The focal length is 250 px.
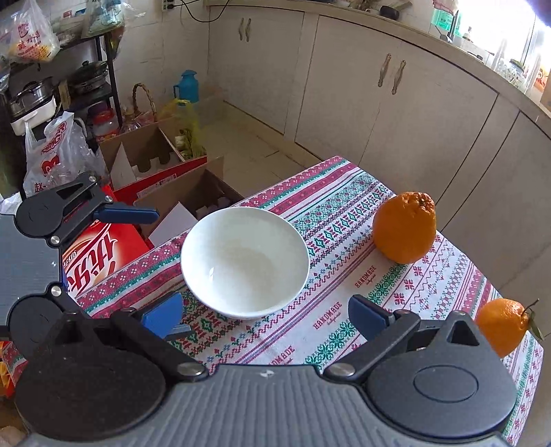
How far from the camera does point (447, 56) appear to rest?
19.22 inches

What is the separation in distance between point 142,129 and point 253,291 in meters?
0.847

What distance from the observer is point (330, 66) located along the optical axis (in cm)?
86.5

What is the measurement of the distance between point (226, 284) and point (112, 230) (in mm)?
336

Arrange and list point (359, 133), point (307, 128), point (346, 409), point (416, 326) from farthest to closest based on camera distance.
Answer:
point (307, 128), point (359, 133), point (416, 326), point (346, 409)

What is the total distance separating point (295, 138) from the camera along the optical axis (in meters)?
1.244

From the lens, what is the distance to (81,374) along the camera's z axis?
4.4 centimetres

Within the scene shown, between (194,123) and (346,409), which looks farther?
(194,123)

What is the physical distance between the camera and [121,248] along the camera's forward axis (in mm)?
419

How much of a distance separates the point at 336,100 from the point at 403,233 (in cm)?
90.6

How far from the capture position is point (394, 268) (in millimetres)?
293

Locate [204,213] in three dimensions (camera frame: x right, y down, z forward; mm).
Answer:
(-190, -70, 769)

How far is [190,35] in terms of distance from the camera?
116.3 centimetres

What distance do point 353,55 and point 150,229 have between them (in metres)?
0.946

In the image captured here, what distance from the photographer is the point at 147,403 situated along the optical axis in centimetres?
4.0

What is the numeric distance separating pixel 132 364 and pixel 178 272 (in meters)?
0.212

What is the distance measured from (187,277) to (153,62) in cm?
155.4

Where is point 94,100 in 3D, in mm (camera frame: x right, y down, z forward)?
(-814, -642, 882)

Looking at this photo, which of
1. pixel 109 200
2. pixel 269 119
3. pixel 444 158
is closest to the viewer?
pixel 109 200

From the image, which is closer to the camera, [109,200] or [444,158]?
[109,200]

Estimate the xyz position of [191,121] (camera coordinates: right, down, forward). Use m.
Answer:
(-0.344, -0.526, 1.063)

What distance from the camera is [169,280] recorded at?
25.0 cm
